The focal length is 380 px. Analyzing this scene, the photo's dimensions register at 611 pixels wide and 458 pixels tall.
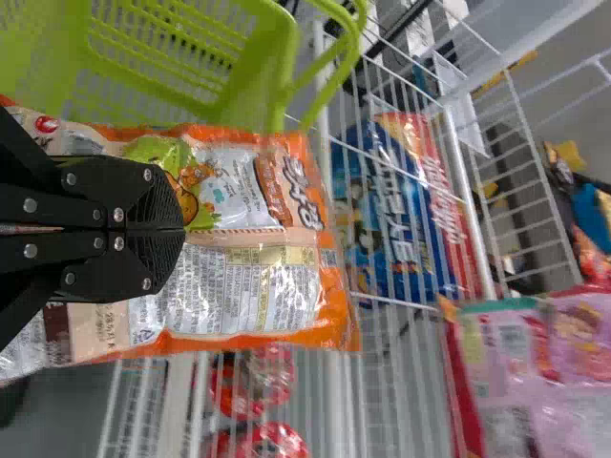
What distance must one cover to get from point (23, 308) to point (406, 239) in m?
0.432

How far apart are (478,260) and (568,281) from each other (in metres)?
0.837

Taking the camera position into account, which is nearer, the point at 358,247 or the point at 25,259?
the point at 25,259

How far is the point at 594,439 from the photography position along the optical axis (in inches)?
11.10

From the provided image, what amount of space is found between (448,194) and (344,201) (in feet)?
0.461

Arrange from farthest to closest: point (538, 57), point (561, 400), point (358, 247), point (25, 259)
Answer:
point (538, 57)
point (358, 247)
point (561, 400)
point (25, 259)

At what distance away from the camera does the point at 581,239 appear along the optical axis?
47.55 inches

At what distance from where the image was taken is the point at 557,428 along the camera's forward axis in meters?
0.290

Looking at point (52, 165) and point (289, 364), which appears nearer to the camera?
point (52, 165)

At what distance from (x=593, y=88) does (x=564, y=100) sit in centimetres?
10.6

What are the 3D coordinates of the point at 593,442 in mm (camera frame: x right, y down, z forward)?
(213, 163, 282)

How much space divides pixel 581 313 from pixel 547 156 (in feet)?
3.978

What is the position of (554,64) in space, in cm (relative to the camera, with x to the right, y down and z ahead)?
(111.2, -74.2, 169.5)

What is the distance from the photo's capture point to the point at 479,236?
1.624 ft

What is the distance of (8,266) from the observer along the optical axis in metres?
0.089

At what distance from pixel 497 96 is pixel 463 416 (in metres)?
1.976

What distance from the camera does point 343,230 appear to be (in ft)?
1.679

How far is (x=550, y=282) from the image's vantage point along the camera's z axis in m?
1.024

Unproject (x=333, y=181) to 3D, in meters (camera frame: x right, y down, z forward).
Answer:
(0.034, -0.065, 0.544)

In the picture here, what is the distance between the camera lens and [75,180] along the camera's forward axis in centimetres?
11.3

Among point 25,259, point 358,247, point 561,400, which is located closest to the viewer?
point 25,259

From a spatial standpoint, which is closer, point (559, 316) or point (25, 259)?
point (25, 259)

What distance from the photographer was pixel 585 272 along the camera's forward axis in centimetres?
118.1
